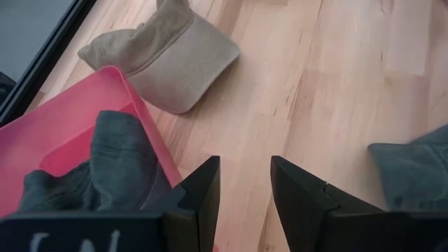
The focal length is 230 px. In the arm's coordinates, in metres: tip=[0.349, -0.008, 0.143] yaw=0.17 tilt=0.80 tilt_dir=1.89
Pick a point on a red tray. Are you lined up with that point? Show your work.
Red tray: pixel (42, 136)
Going straight down, the gripper lands at: (257, 205)
Error right in the picture ≈ -0.272 m
Error up in the picture ≈ 0.085 m
Picture right, in the arm's axes = (cos(yaw), sin(yaw)) = (cos(0.17), sin(0.17)) = (0.986, 0.169)
Picture up, in the arm's axes = (-sin(yaw), cos(yaw)) = (-0.169, 0.986)
Move = error right × picture right + error up × picture up = -0.272 × (0.986, 0.169) + 0.085 × (-0.169, 0.986) = (-0.283, 0.038) m
New position = tip + move = (0.349, -0.008) + (-0.283, 0.038) = (0.066, 0.030) m
Length of the move = √((-0.283)² + 0.038²) = 0.286 m
Lined up (within 0.02 m)? 0.286 ≥ 0.02, so no
